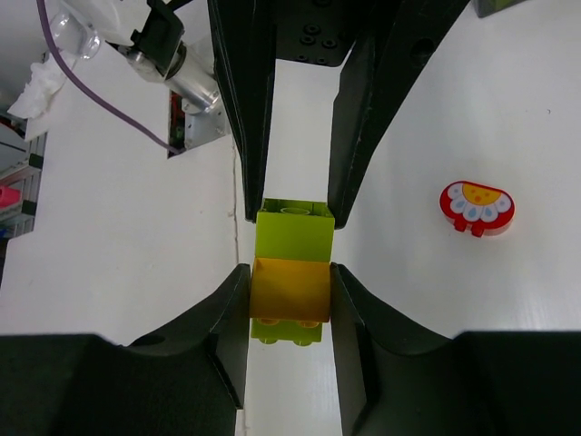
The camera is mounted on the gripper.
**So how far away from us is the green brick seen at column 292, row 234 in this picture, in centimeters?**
Maybe 14.4 centimeters.

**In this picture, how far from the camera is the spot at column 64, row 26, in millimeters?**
Somewhere near 739 millimeters.

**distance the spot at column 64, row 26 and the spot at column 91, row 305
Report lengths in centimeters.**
About 58.6 centimeters.

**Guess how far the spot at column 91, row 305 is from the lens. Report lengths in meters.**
That's 0.586 meters.

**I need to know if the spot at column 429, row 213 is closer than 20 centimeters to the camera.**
No.

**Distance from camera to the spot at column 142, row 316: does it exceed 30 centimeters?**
Yes.

